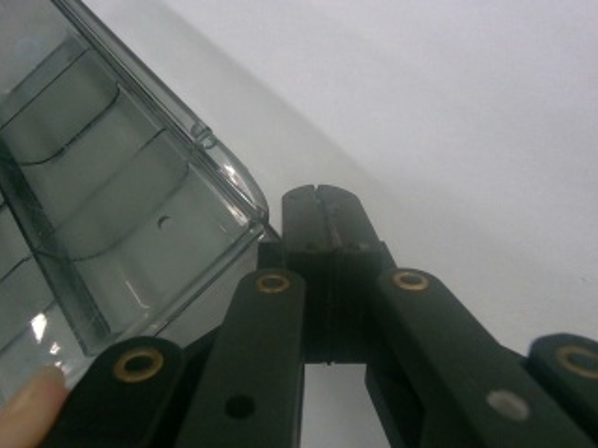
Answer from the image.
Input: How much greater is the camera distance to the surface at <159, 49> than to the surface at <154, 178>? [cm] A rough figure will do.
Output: Approximately 3 cm.
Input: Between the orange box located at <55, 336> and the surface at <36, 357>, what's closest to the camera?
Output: Can't see any orange box.
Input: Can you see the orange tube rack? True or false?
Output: False.
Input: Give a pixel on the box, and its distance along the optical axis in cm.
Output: <79, 204>, 17 cm
